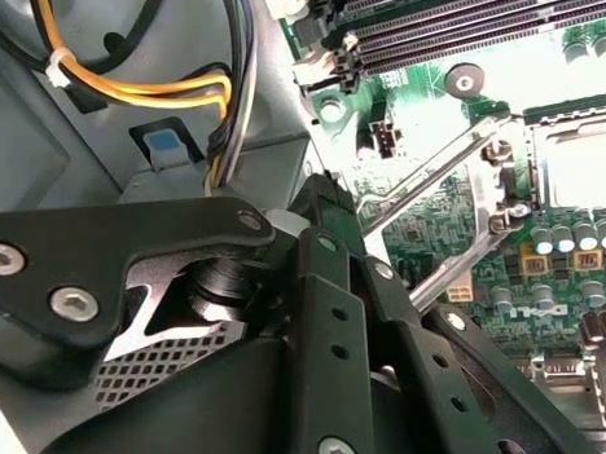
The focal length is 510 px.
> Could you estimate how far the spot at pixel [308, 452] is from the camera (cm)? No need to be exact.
6
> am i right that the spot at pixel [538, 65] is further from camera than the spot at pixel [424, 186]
No.
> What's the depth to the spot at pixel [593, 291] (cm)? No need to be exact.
21
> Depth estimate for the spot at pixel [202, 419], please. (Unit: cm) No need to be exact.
7
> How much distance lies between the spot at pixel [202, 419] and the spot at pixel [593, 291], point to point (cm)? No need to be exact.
19
